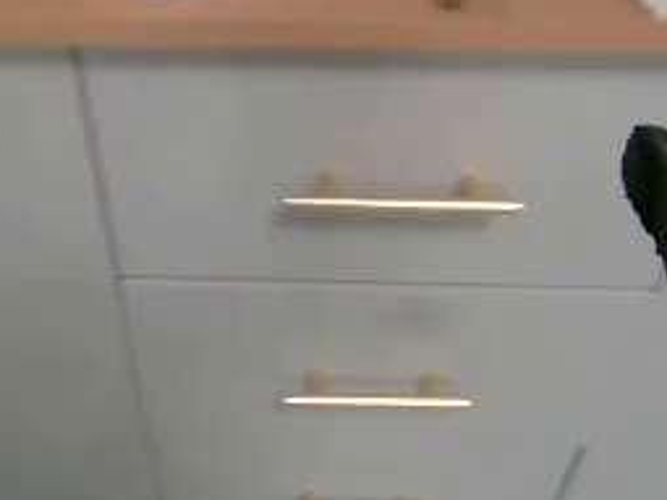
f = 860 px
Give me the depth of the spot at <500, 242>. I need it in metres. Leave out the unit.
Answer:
0.612
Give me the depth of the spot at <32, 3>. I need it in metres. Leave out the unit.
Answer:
0.448
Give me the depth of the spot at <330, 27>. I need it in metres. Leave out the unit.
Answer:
0.456
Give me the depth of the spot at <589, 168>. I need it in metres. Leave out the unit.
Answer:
0.552
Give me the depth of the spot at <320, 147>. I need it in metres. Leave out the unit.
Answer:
0.537
